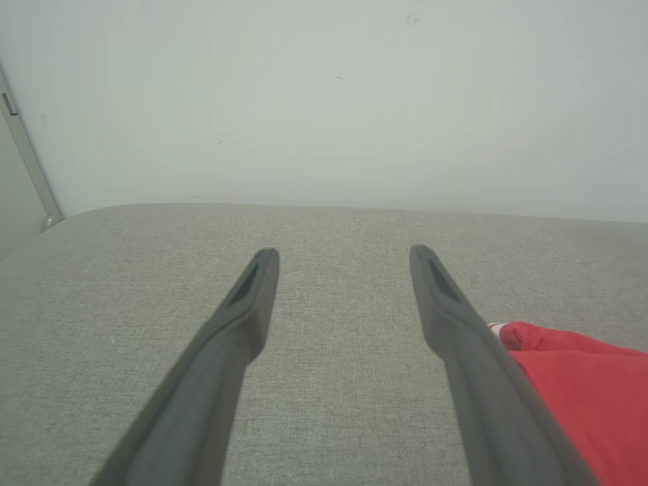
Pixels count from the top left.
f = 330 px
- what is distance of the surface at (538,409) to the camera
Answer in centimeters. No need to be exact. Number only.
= 5
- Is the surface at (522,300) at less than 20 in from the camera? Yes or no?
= yes
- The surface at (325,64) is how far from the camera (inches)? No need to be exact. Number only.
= 21
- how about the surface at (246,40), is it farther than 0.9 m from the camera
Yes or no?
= no
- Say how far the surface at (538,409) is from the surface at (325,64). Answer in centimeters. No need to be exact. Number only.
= 58
